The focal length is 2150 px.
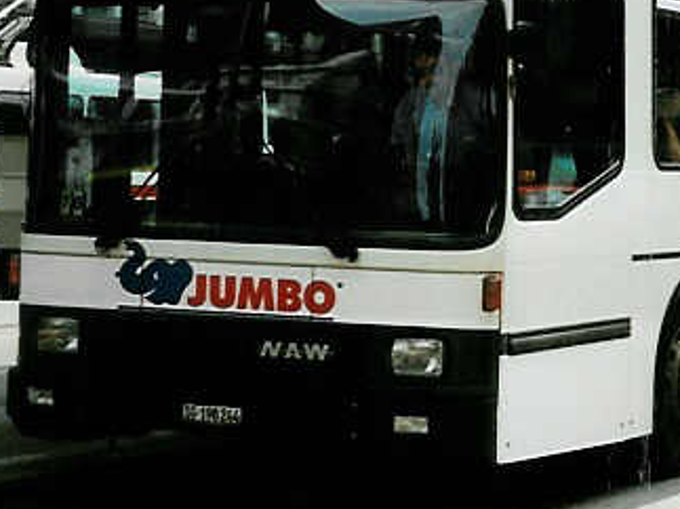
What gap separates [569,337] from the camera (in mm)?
9275

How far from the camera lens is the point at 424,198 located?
340 inches

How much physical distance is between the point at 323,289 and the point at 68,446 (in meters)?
2.85

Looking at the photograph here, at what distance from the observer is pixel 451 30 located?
866 cm

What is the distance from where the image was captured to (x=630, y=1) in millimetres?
9908

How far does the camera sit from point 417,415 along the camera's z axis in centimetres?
857

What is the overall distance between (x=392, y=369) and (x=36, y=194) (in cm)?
189

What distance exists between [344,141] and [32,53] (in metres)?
1.57

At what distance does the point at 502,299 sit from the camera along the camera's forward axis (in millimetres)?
8648

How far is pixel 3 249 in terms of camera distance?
33.0ft

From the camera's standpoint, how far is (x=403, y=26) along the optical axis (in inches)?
342

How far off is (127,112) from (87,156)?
0.95ft

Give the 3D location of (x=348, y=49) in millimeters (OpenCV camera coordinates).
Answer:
(34, -830, 8729)

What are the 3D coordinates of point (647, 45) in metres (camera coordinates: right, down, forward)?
(1.45, -0.99, 10.06)

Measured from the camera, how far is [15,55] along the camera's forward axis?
2802cm

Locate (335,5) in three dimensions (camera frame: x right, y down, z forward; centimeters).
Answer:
(-2, -101, 877)
